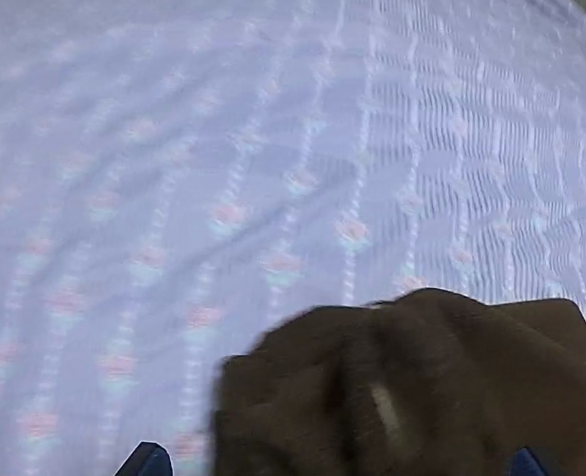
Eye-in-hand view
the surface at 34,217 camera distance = 31.6cm
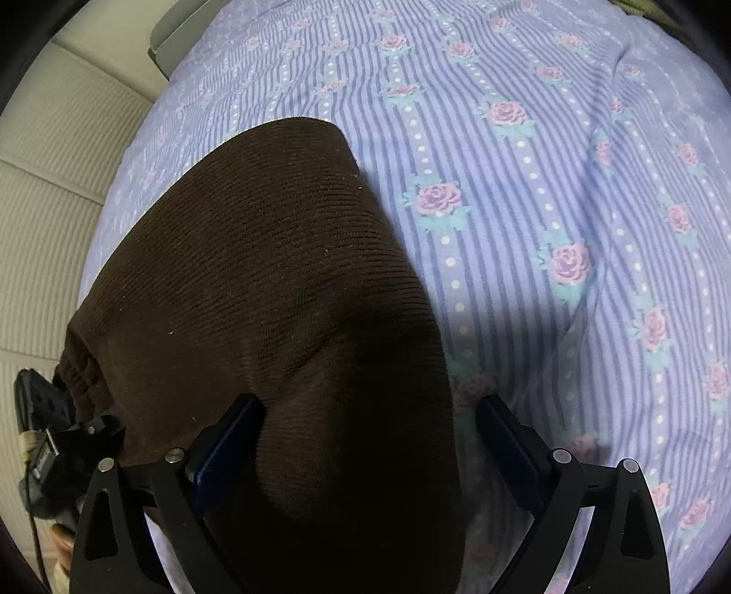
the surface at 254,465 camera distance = 9.3cm
